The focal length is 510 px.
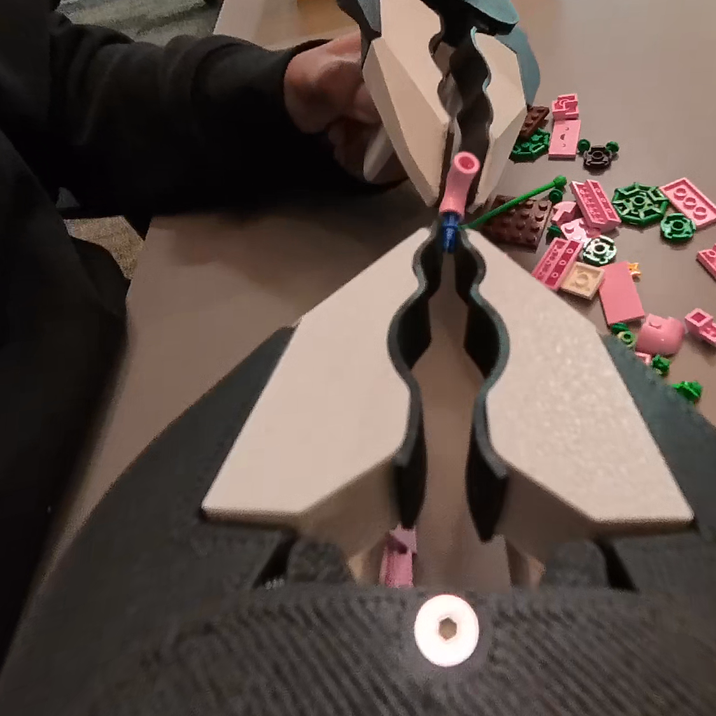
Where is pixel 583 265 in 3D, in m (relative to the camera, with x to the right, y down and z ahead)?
(0.109, -0.046, 0.227)

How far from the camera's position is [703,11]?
29.1cm

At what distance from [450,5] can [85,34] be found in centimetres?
25.5

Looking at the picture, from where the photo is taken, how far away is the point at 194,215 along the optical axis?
0.350m

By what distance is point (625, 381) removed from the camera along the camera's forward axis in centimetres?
7.9

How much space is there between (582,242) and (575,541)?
20.3 centimetres

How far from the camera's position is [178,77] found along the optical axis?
0.965 feet

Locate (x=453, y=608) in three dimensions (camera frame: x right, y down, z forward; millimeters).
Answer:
(10, 25, 56)

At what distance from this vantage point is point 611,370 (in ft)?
0.265

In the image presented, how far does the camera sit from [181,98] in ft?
0.973

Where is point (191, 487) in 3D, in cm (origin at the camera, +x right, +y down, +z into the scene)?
(-2.0, 1.5, 7.6)

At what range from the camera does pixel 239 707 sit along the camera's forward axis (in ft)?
0.174

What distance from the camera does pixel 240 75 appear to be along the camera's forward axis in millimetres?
274

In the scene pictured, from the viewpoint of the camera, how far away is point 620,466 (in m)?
0.068
